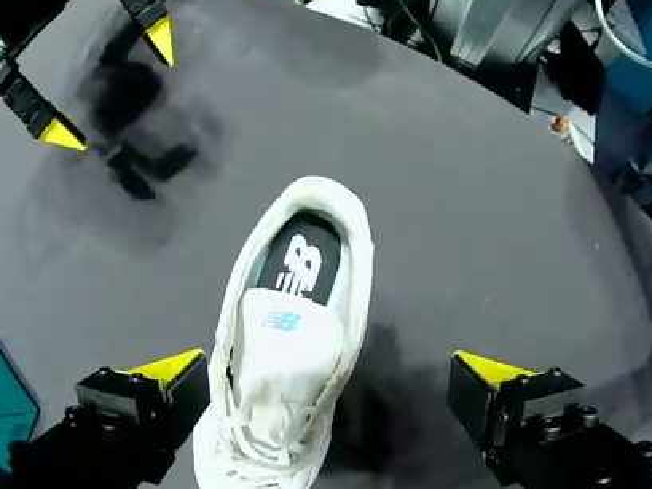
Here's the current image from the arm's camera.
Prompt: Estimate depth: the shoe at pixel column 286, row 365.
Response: 20.1 centimetres

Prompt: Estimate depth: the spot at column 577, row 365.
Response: 28.2 centimetres

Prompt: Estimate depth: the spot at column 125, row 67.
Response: 36.6 centimetres

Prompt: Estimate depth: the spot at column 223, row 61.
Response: 37.0 centimetres

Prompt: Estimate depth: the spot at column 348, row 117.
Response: 35.1 centimetres

